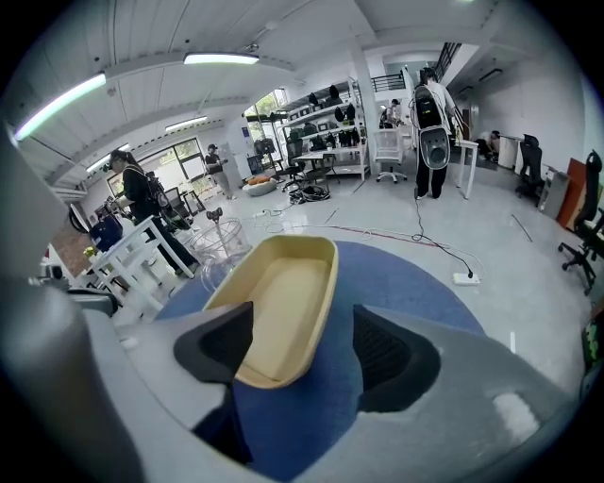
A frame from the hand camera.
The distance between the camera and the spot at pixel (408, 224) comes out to forty-seven inches.
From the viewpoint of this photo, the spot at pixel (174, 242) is forty-nine inches away.
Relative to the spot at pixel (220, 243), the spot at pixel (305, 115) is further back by eighty-eight inches.
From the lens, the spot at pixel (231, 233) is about eight inches away.
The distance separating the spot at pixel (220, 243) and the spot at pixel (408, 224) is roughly sixty inches.
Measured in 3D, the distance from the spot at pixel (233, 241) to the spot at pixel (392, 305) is nine inches.
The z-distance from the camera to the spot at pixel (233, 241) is eight inches.
